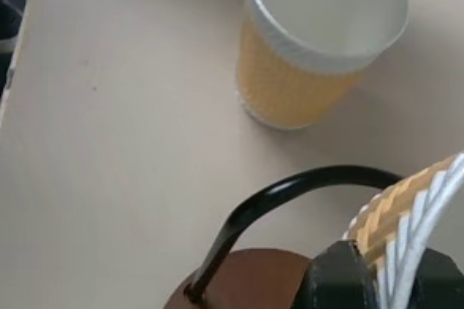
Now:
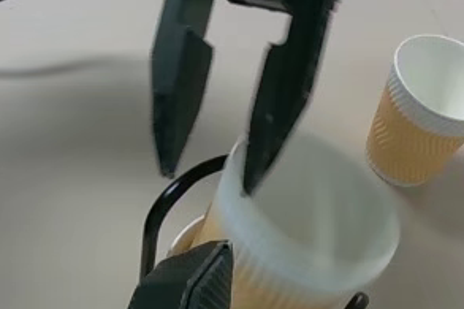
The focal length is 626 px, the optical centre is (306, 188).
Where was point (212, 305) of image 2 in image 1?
on the gripper
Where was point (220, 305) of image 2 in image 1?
on the gripper
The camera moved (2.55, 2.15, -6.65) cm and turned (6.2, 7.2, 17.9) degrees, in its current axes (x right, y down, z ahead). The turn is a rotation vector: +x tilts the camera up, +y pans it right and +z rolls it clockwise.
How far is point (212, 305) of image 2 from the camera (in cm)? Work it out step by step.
Same point in image 1: it moves with the camera, so can't triangulate
Depth by eye ≈ 8.6 cm
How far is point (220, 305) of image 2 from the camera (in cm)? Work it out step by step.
Same point in image 1: it moves with the camera, so can't triangulate
Depth by eye ≈ 9.1 cm
